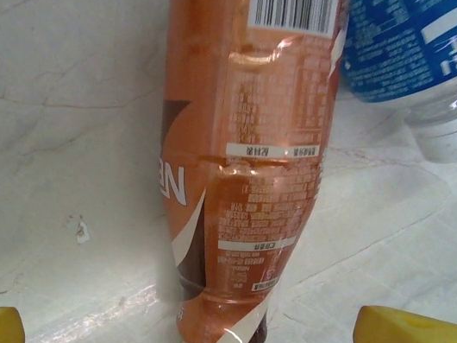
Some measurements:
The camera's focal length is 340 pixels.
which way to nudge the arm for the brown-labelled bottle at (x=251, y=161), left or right Right.
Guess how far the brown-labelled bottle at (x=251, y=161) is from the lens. 9.9 centimeters.
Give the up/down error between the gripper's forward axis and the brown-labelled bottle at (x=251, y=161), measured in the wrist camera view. 3.8 centimeters up.
